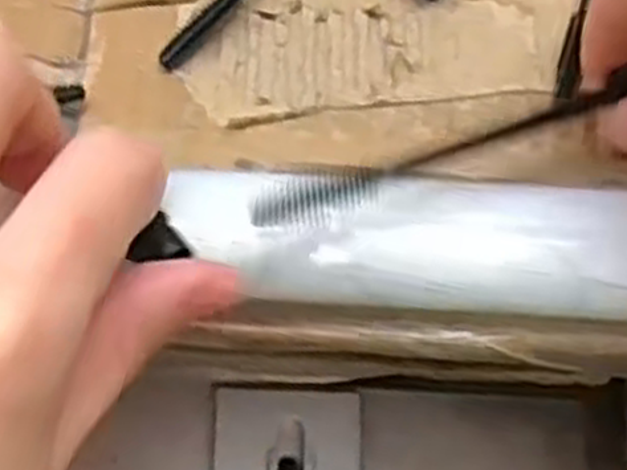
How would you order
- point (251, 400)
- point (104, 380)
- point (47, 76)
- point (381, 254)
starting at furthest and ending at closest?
point (251, 400) > point (47, 76) > point (381, 254) > point (104, 380)

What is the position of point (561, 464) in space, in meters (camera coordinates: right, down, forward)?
(0.066, 0.061, 0.289)

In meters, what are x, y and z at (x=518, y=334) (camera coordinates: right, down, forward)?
(0.040, 0.019, 0.211)

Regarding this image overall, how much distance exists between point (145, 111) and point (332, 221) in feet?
0.17

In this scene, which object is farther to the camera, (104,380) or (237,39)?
(237,39)

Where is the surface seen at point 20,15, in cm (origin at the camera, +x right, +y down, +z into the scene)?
(-6.6, -5.0, 23.6)

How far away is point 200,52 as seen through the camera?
23.7cm

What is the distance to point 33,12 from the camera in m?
0.24

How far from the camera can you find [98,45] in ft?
0.77

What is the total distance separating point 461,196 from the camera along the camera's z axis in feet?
0.69

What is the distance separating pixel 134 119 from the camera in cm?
22.4

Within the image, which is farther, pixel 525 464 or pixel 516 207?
pixel 525 464

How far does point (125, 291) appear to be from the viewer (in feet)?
0.57

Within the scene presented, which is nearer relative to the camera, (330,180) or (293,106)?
(330,180)

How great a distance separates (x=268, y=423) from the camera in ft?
0.90

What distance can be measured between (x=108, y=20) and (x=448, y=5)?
0.08 meters

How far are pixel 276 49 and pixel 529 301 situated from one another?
82 millimetres

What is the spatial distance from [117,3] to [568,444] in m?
0.17

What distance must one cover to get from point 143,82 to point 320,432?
4.05 inches

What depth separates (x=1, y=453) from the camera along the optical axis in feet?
0.43

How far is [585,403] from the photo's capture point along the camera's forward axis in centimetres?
29.3

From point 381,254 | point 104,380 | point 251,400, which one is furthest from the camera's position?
point 251,400

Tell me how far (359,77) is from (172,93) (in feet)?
0.14
